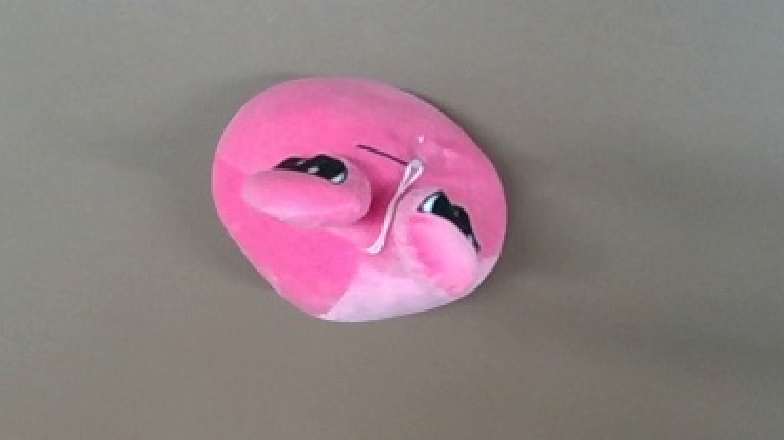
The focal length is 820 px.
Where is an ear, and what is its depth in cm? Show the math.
Pixel: (310, 192)
Edges: (243, 190), (369, 190)
Apparent size = 369 - 243 = 126 px
Real size ≈ 6.4 cm
Depth = focal length * real size / apparent size = 820 * 6.4 / 126 = 41.7 cm
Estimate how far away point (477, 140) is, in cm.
56.0
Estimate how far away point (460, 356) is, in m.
0.61
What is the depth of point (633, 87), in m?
0.54
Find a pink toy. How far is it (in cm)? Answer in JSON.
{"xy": [357, 196], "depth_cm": 40.3}
